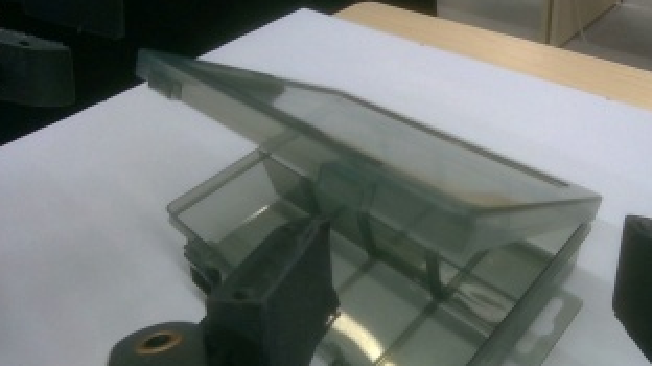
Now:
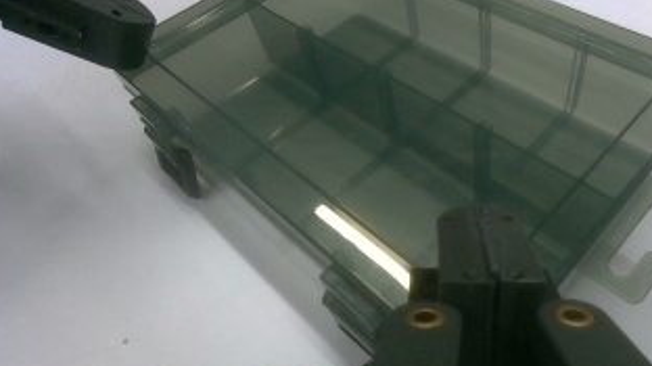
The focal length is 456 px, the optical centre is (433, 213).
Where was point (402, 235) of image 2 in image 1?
[379, 328]
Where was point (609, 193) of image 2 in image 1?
[516, 295]
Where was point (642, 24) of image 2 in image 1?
[561, 153]
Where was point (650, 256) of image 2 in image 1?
[544, 338]
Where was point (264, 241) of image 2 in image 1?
hidden
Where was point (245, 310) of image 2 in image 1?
out of view
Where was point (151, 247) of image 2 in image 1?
hidden
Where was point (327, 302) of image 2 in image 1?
out of view
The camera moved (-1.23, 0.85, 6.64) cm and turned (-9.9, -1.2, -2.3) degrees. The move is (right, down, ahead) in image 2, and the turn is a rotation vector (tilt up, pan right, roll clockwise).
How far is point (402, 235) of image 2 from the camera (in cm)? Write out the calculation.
Same point in image 1: (379, 328)
Lens distortion: small
Corrected for the turn = (379, 328) rotated by (9.9, 1.2, 2.3) degrees = (387, 245)
Disparity in x = 387 - 402 = -15 px
Pixels from centre = 387 - 433 = -46 px
Depth = (focal length × move right - pixels from centre × move ahead) / disparity = (456 × (-1.23) - (-46) × 6.64) / (-15) = (-560.88 - (-305.44)) / (-15) = -255.44 / (-15) = 17.0 cm
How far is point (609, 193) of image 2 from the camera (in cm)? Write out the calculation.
Same point in image 1: (516, 295)
Lens distortion: small
Corrected for the turn = (516, 295) rotated by (9.9, 1.2, 2.3) degrees = (523, 219)
Disparity in x = 523 - 609 = -86 px
Pixels from centre = 523 - 433 = 90 px
Depth = (focal length × move right - pixels from centre × move ahead) / disparity = (456 × (-1.23) - 90 × 6.64) / (-86) = (-560.88 - 597.6) / (-86) = -1158.48 / (-86) = 13.5 cm
